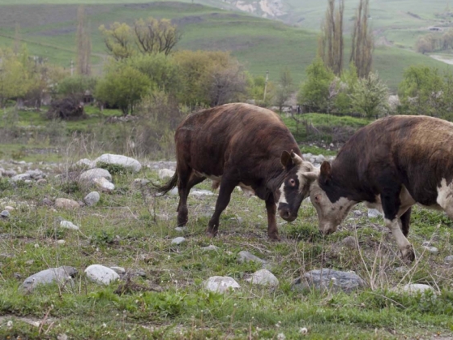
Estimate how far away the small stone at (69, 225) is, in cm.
1140.6
